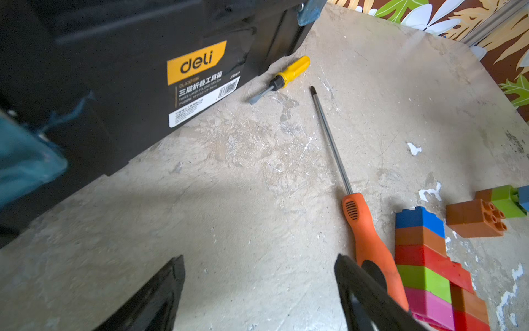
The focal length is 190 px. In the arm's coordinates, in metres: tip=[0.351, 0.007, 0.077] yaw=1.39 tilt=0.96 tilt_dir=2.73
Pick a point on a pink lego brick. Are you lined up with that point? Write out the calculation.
Pink lego brick: at (430, 309)
Going straight down, the gripper lands at: (237, 264)
Gap right in the picture ≈ 0.167 m
Gap up in the picture ≈ -0.035 m
Picture right, in the arm's axes = (cos(yaw), sin(yaw)) = (cos(1.39), sin(1.39)) = (0.180, 0.984)
Picture up, in the arm's axes = (-sin(yaw), cos(yaw)) = (-0.984, 0.180)
Move = gap right · picture right + gap up · picture up = 0.167 · (0.180, 0.984) + (-0.035) · (-0.984, 0.180) = (0.065, 0.158) m
New position = tip + move = (0.351, 0.007) + (0.065, 0.158) = (0.416, 0.165) m
Distance to move = √(0.065² + 0.158²) = 0.171 m
Lined up (within 0.02 m)? 0.171 ≥ 0.02, so no
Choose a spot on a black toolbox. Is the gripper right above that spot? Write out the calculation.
Black toolbox: at (157, 58)
Going straight down, the gripper lands at: (237, 264)
Gap right in the picture ≈ -0.065 m
Gap up in the picture ≈ 0.092 m
Picture right, in the arm's axes = (cos(yaw), sin(yaw)) = (cos(1.39), sin(1.39)) = (0.180, 0.984)
Picture up, in the arm's axes = (-sin(yaw), cos(yaw)) = (-0.984, 0.180)
Move = gap right · picture right + gap up · picture up = -0.065 · (0.180, 0.984) + 0.092 · (-0.984, 0.180) = (-0.102, -0.047) m
New position = tip + move = (0.351, 0.007) + (-0.102, -0.047) = (0.249, -0.040) m
Distance to move = √((-0.102)² + (-0.047)²) = 0.112 m
Lined up (within 0.02 m)? 0.112 ≥ 0.02, so no
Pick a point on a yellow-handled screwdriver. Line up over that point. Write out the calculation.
Yellow-handled screwdriver: at (298, 67)
Going straight down, the gripper lands at: (237, 264)
Gap right in the picture ≈ 0.068 m
Gap up in the picture ≈ 0.222 m
Picture right, in the arm's axes = (cos(yaw), sin(yaw)) = (cos(1.39), sin(1.39)) = (0.180, 0.984)
Picture up, in the arm's axes = (-sin(yaw), cos(yaw)) = (-0.984, 0.180)
Move = gap right · picture right + gap up · picture up = 0.068 · (0.180, 0.984) + 0.222 · (-0.984, 0.180) = (-0.206, 0.107) m
New position = tip + move = (0.351, 0.007) + (-0.206, 0.107) = (0.145, 0.114) m
Distance to move = √((-0.206)² + 0.107²) = 0.232 m
Lined up before moving (within 0.02 m)? 0.232 ≥ 0.02, so no
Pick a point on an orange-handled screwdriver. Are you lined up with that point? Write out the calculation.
Orange-handled screwdriver: at (375, 260)
Going straight down, the gripper lands at: (237, 264)
Gap right in the picture ≈ 0.121 m
Gap up in the picture ≈ 0.002 m
Picture right, in the arm's axes = (cos(yaw), sin(yaw)) = (cos(1.39), sin(1.39)) = (0.180, 0.984)
Picture up, in the arm's axes = (-sin(yaw), cos(yaw)) = (-0.984, 0.180)
Move = gap right · picture right + gap up · picture up = 0.121 · (0.180, 0.984) + 0.002 · (-0.984, 0.180) = (0.020, 0.119) m
New position = tip + move = (0.351, 0.007) + (0.020, 0.119) = (0.371, 0.126) m
Distance to move = √(0.020² + 0.119²) = 0.121 m
Lined up (within 0.02 m)? 0.121 ≥ 0.02, so no
